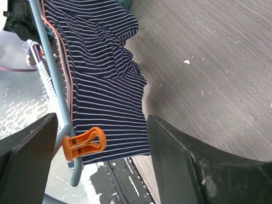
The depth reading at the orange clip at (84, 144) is 6.3 in.
